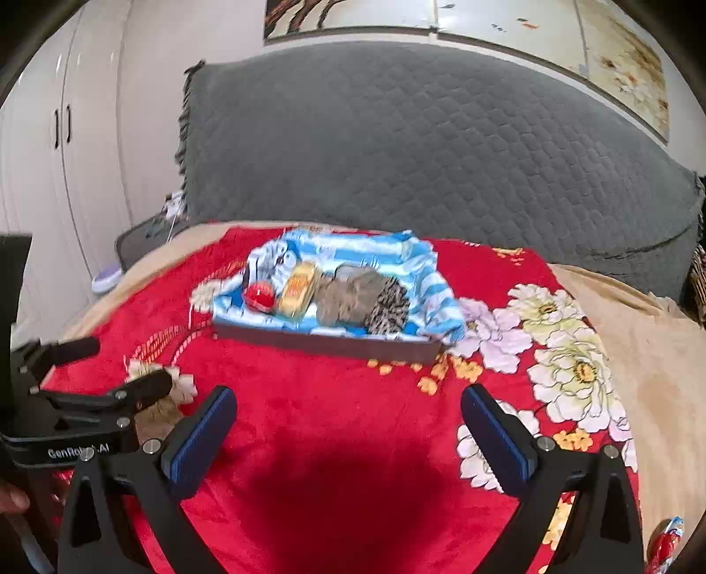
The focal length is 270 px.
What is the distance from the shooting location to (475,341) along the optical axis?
0.33 m

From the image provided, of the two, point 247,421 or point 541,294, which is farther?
point 541,294

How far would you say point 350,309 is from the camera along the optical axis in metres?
0.34

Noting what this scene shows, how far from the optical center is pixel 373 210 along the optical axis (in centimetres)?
69.0

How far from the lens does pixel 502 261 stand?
1.645ft

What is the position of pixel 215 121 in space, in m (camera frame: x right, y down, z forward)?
(-0.428, -0.589, 0.624)

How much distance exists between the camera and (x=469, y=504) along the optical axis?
169mm

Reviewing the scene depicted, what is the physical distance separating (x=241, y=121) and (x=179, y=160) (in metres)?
0.29

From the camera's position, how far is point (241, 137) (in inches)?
25.33

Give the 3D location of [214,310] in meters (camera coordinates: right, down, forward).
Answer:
(-0.185, 0.003, 0.334)

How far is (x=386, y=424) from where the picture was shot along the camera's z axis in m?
0.25

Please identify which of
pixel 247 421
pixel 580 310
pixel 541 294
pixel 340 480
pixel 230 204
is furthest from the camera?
pixel 230 204

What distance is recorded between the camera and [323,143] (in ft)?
2.06

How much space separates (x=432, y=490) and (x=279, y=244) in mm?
465

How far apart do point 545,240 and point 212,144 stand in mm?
1047

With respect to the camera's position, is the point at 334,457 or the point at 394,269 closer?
the point at 334,457

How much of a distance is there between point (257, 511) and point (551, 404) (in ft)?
1.05

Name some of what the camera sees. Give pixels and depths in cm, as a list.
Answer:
- brown scrunchie [346, 296]: 33.6 cm
- red ball [260, 295]: 37.8 cm
- leopard-print scrunchie [390, 309]: 34.6 cm
- blue-striped cartoon garment [353, 247]: 49.2 cm
- yellow packet [299, 289]: 38.5 cm
- shallow grey tray [326, 342]: 32.3 cm
